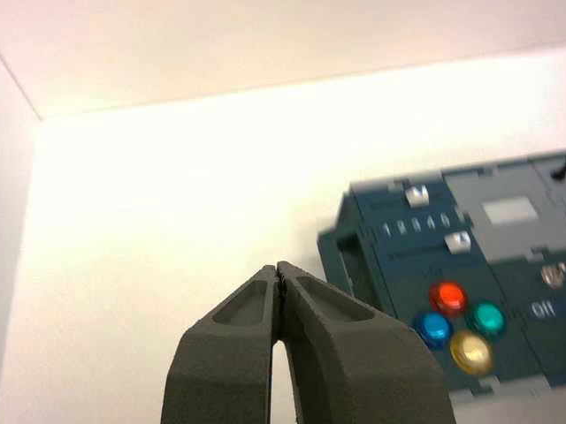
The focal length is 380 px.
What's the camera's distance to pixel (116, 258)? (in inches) 18.3 inches
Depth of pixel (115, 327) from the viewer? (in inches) 16.6 inches
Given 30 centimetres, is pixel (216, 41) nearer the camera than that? nope
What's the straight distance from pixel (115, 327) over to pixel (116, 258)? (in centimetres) 8.7 centimetres
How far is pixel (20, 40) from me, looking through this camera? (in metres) 0.470 metres
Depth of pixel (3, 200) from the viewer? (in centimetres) 44.9 centimetres
